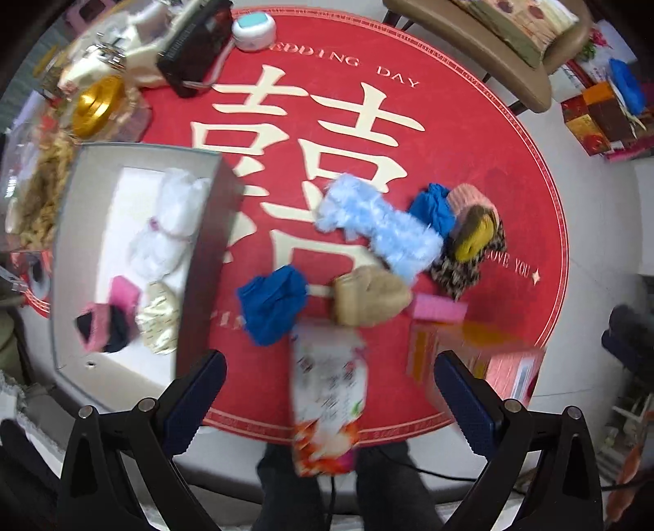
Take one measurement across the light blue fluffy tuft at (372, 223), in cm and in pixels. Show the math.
True size ≈ 12.7 cm
Edges: (325, 195), (433, 261)
Apparent size = sqrt((433 - 325)^2 + (261 - 195)^2) = 127 px
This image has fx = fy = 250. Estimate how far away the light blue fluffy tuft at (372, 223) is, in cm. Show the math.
Depth = focal length * true size / apparent size = 250 * 12.7 / 127 = 25.0 cm
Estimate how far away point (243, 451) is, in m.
0.744
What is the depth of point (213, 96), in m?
0.246
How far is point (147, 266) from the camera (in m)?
0.221
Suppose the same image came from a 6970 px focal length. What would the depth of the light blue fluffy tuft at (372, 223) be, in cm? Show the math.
Depth = focal length * true size / apparent size = 6970 * 12.7 / 127 = 697.0 cm
